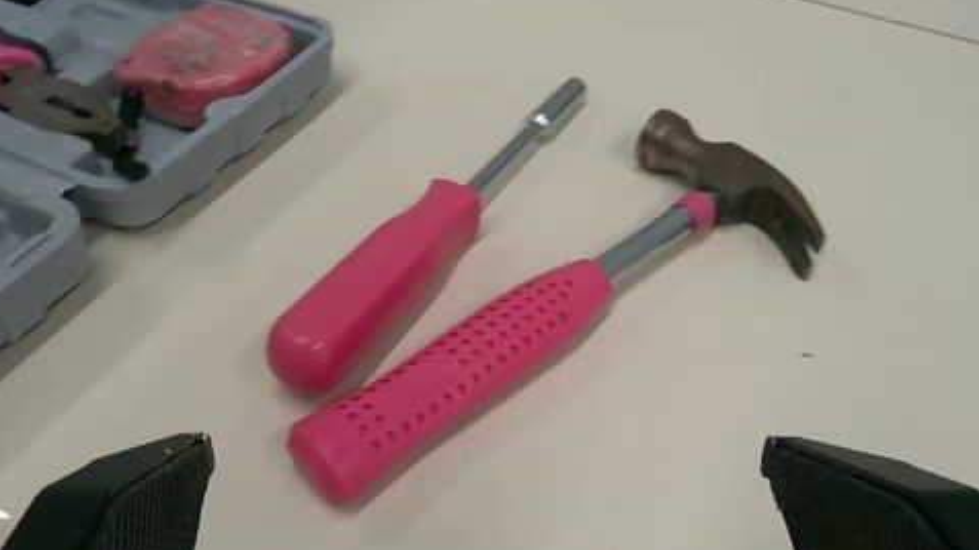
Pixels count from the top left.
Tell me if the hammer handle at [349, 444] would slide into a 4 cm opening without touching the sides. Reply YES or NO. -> YES
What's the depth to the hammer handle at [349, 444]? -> 18.6 cm
